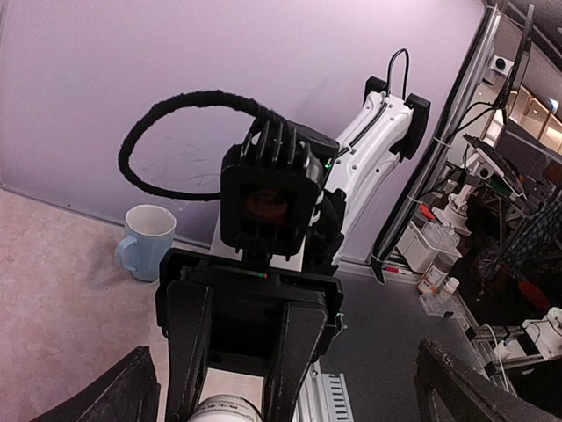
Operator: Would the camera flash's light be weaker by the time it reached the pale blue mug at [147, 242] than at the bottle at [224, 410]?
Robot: yes
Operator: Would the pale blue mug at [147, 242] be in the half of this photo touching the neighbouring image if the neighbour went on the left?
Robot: yes
